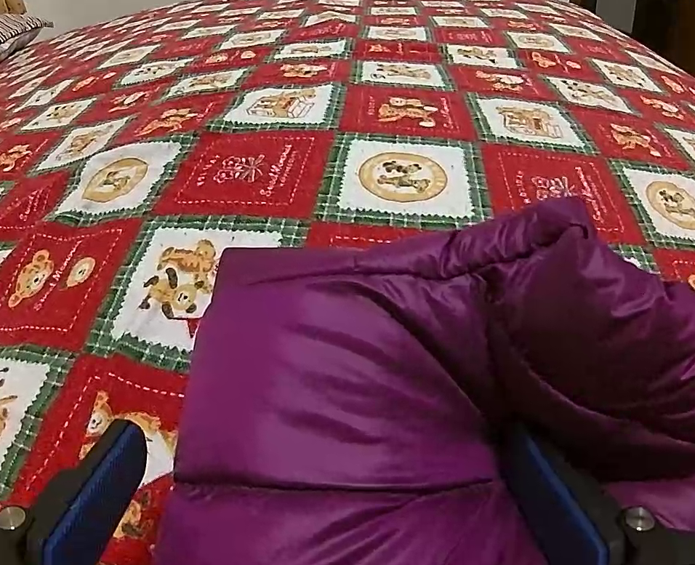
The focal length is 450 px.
distance from camera to point [191, 509]? No need to be exact.

3 in

From where this photo was taken, how far away is point [76, 63]? No need to be exact.

23 in

I need to know which of point [581, 313] and point [505, 35] is farther from the camera.

Point [505, 35]

Guess how far point [397, 451] is from the lens. No need to be exact.

4 in

Could you work out the distance between point [505, 35] and point [113, 434]? No need to be exact.

25 in

How far is point [113, 434] from where the picture was taken? No need to be exact.

4 in

Compute the depth of point [370, 259] in camera coordinates. No need to be exact.

4 in

